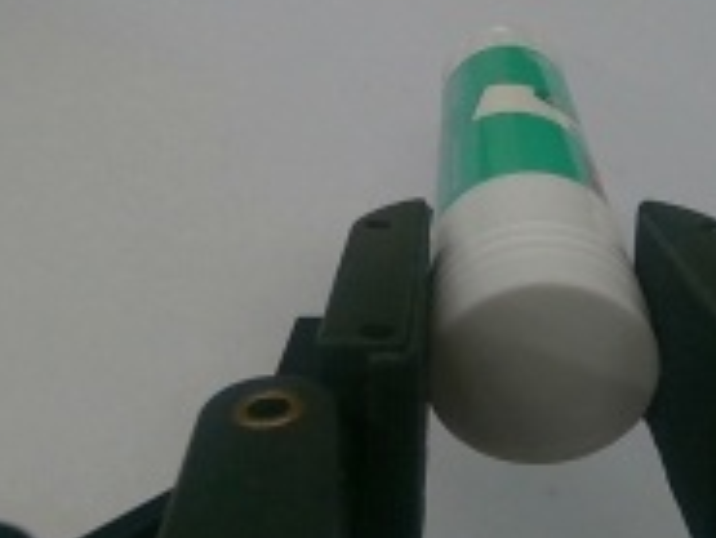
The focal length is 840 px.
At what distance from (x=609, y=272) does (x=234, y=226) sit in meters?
0.142

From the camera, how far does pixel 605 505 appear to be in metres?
0.166

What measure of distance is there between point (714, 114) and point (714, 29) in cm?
4.3

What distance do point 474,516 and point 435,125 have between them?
0.369 feet

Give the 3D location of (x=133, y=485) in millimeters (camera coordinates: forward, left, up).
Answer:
(174, 44, -43)

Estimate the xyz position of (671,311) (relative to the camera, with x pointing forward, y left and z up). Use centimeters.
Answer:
(8.3, -3.2, -0.4)

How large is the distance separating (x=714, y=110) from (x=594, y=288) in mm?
179

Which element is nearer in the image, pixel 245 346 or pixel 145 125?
pixel 245 346

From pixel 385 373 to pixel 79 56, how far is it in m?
0.221

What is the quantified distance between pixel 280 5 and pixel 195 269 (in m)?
0.110

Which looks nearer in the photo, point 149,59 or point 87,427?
point 87,427

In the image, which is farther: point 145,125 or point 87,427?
point 145,125

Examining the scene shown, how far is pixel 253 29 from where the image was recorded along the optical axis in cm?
26.6

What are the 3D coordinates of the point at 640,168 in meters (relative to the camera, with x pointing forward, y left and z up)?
(0.222, -0.077, 0.027)

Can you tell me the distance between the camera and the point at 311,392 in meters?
0.071

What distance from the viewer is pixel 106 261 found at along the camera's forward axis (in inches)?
8.26

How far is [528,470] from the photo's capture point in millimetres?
172

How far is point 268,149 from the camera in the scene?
0.232 metres

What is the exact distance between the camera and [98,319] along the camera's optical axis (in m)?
0.199

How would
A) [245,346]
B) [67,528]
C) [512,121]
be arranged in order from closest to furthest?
[512,121]
[67,528]
[245,346]

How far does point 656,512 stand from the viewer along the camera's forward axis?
0.540 ft

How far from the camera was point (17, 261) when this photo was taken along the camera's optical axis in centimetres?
21.1

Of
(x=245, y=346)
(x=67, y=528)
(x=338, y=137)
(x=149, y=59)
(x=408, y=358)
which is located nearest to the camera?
(x=408, y=358)
